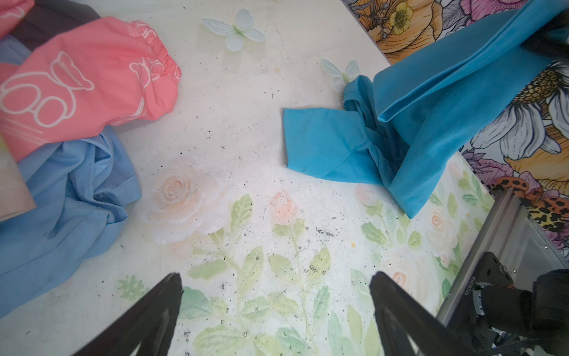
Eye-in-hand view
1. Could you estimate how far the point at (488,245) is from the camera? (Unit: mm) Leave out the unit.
406
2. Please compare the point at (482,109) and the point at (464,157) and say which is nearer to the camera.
point at (482,109)
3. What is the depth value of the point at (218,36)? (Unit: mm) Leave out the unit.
370
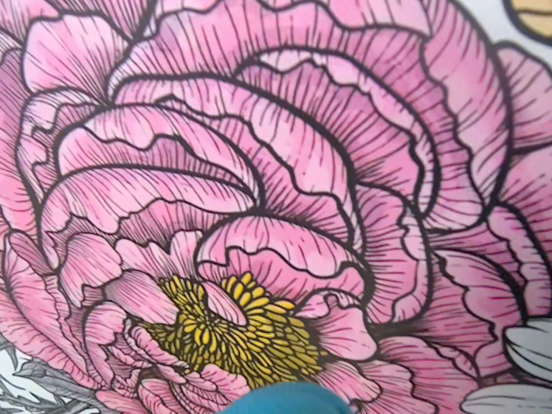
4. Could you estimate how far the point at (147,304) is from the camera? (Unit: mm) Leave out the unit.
261
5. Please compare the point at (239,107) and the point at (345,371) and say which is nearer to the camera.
point at (239,107)
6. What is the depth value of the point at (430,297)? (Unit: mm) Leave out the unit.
198
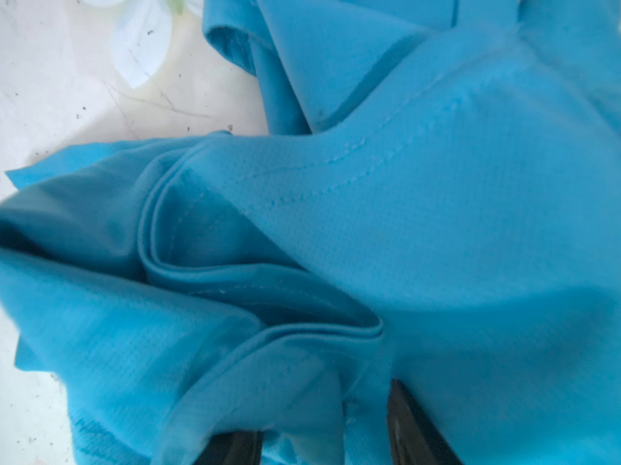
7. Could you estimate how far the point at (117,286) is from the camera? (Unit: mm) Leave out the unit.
68
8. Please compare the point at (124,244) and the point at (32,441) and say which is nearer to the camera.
point at (124,244)
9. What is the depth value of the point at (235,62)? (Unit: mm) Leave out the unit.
125
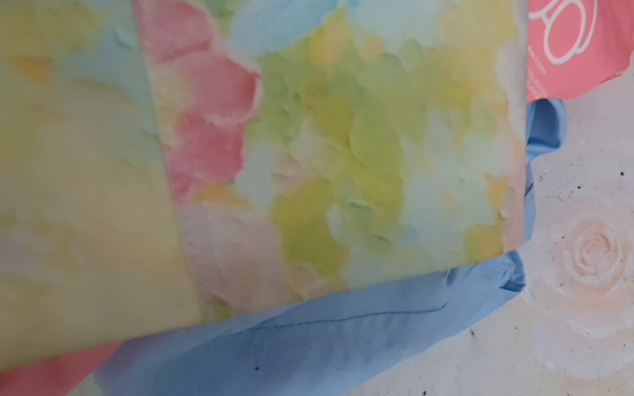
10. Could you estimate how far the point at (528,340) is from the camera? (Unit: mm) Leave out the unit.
227
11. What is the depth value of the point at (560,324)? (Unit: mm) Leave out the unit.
228
